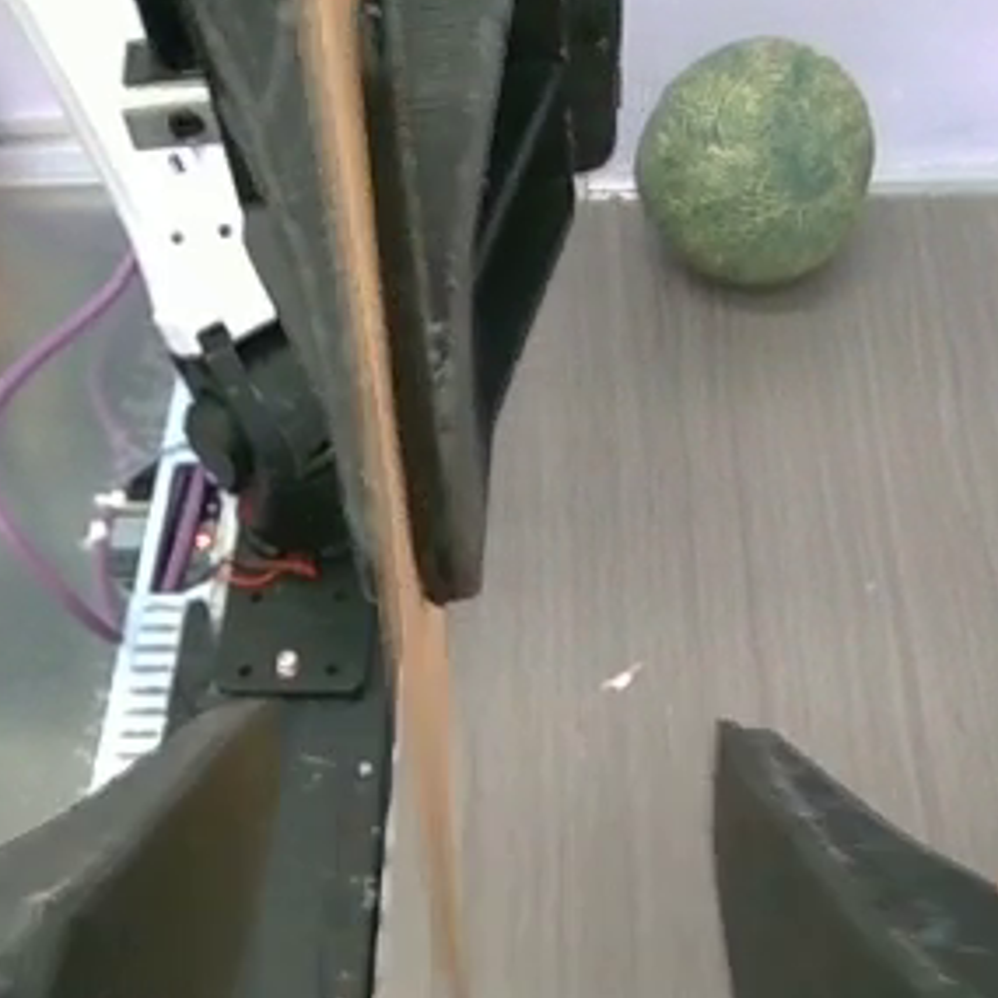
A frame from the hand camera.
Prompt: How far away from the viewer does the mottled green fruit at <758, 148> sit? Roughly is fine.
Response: 0.66 metres

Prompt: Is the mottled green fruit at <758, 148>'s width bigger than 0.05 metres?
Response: Yep

